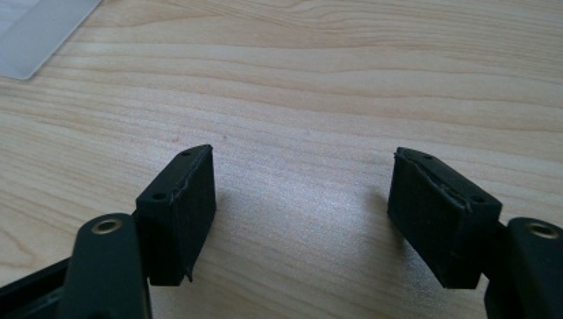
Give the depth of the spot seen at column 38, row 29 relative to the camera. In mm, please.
150 mm
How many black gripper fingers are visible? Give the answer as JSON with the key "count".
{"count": 2}
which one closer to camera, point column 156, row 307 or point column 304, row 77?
point column 156, row 307
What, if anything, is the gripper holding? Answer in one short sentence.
The gripper is not holding anything.
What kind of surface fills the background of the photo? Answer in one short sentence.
It is a light-coloured surface with a wood grain.
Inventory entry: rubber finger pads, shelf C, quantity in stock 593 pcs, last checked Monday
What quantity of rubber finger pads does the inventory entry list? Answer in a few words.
593 pcs
